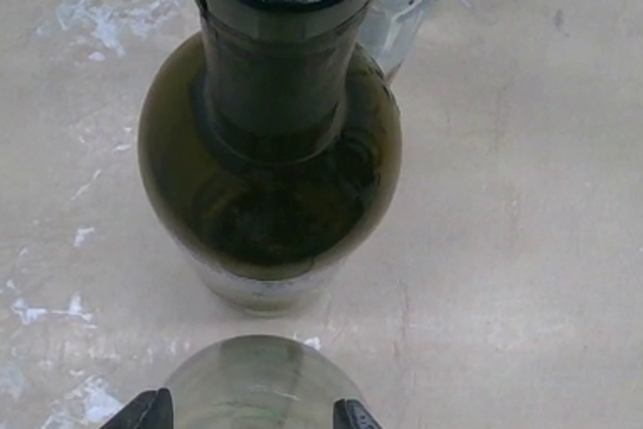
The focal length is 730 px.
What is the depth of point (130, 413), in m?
0.128
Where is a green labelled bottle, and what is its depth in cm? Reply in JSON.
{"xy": [268, 130], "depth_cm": 15.1}
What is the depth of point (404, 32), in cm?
22.5
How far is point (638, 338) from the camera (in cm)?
39.0
